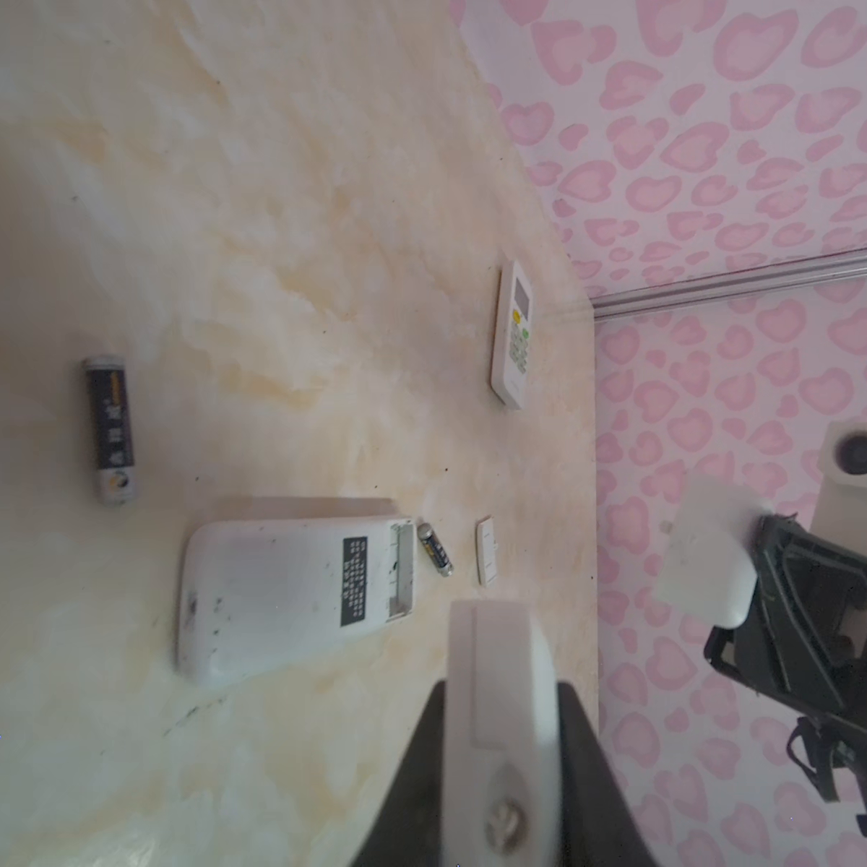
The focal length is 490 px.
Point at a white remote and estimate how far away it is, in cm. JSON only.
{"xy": [516, 296], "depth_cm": 46.0}
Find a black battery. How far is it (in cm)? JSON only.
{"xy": [107, 381], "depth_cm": 14.9}
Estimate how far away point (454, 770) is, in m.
0.06
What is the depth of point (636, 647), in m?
0.79
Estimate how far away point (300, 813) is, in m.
0.21
